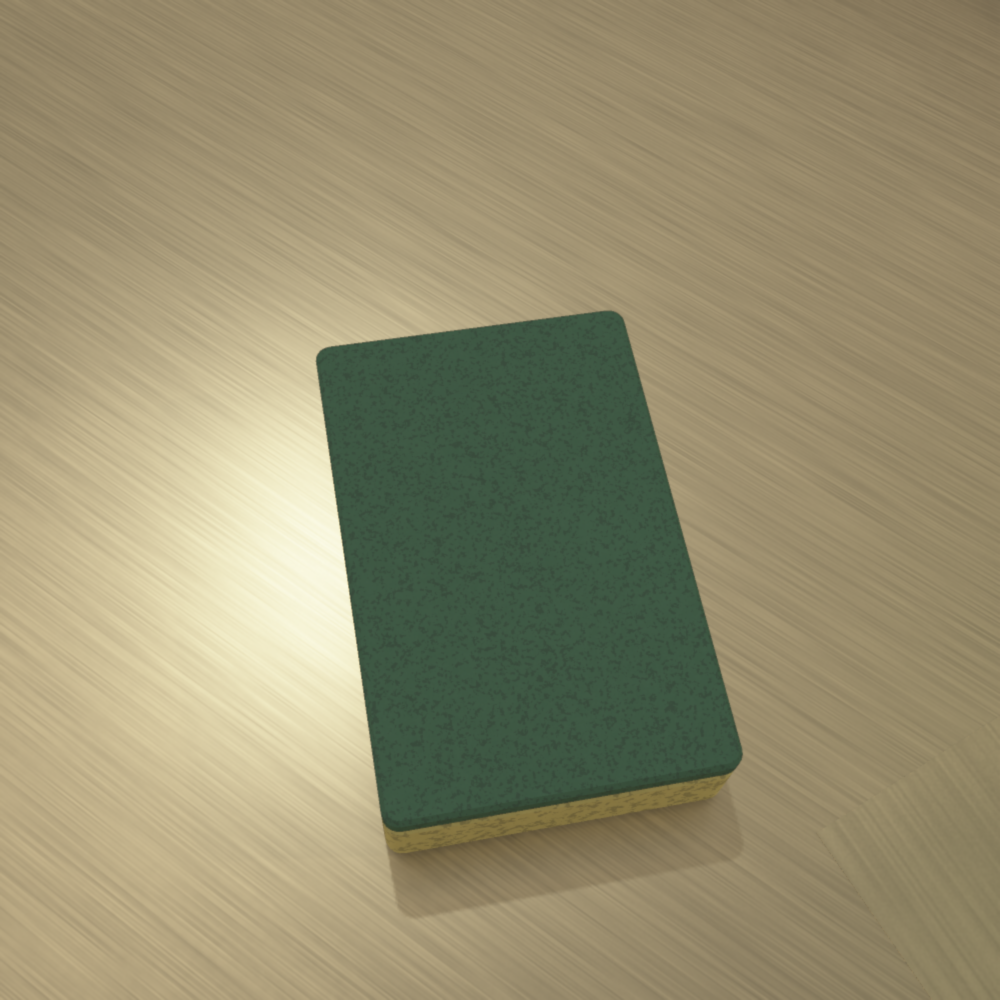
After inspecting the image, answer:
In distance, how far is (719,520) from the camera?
0.314m

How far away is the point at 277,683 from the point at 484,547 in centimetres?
5.7

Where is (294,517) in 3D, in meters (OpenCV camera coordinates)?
(-0.049, 0.004, 0.310)

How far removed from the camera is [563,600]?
274 millimetres

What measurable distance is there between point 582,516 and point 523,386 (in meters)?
0.036

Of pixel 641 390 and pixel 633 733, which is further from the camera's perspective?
pixel 641 390

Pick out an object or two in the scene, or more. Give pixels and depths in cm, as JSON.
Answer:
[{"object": "sponge", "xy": [518, 583], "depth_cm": 27.5}]

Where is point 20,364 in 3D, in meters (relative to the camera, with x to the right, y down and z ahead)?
(-0.121, -0.034, 0.326)

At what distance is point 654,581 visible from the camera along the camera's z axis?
0.277 m

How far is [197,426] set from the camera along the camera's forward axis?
32.0cm

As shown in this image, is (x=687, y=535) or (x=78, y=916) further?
(x=687, y=535)

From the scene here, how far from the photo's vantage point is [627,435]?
0.293 m

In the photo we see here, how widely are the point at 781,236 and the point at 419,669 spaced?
168 mm

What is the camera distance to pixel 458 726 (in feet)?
0.854

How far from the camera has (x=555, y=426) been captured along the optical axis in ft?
0.962

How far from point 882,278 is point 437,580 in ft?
0.521

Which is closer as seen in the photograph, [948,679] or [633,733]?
[633,733]

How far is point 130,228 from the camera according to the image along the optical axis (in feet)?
1.139
